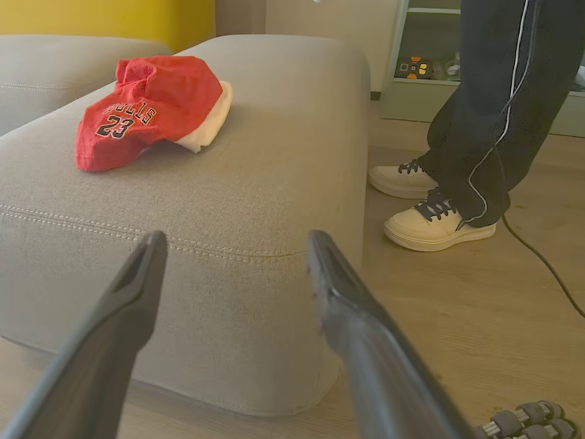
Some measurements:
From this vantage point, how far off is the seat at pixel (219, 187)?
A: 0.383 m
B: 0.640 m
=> A
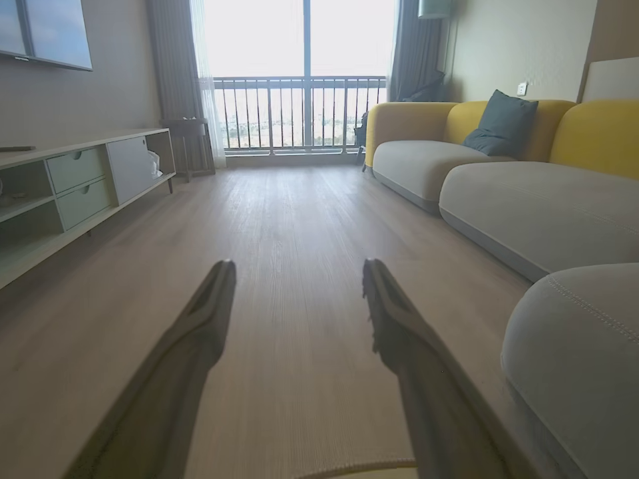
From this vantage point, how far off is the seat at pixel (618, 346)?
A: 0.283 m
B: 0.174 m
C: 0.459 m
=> C
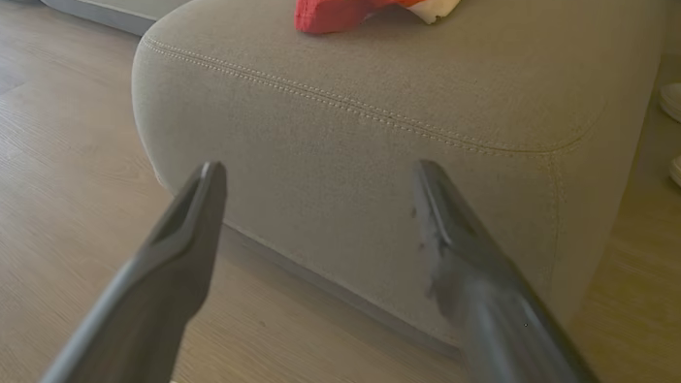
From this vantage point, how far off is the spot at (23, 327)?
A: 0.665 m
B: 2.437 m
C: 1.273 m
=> A
